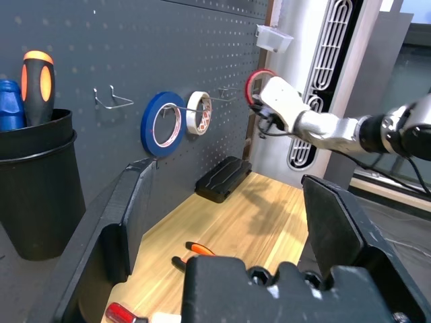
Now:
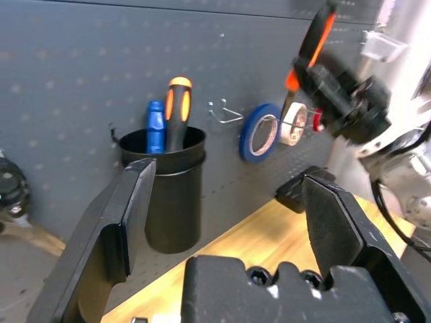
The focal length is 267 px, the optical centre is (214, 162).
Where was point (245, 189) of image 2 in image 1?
[157, 184]
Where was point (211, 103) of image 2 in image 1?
[95, 89]
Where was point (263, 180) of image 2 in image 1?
[177, 174]
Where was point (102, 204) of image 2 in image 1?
on the gripper
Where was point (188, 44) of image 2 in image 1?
[49, 19]
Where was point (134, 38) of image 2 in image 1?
out of view
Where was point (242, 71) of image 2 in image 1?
[128, 56]
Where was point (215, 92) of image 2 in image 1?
[97, 77]
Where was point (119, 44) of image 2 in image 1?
out of view
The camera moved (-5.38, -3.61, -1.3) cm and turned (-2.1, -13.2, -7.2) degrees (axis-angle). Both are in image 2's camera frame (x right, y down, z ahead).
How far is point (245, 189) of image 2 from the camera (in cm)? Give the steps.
In image 1: (157, 184)
Lens distortion: small
With the camera's turn undone = (157, 184) rotated by (2.1, 13.2, 7.2) degrees = (218, 170)
Shift in x = 218 − 245 = -27 px
Pixels from centre = 218 − 214 = 4 px
Depth = (focal length × move right − pixels from centre × move ahead) ÷ shift = (267 × (-5.38) − 4 × (-1.3)) ÷ (-27) = (-1436.46 − (-5.2)) ÷ (-27) = -1431.26 ÷ (-27) = 53.0 cm
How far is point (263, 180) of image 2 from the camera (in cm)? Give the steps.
In image 1: (177, 174)
Lens distortion: small
With the camera's turn undone = (177, 174) rotated by (2.1, 13.2, 7.2) degrees = (238, 163)
Shift in x = 238 − 263 = -25 px
Pixels from centre = 238 − 214 = 24 px
Depth = (focal length × move right − pixels from centre × move ahead) ÷ shift = (267 × (-5.38) − 24 × (-1.3)) ÷ (-25) = (-1436.46 − (-31.2)) ÷ (-25) = -1405.26 ÷ (-25) = 56.2 cm
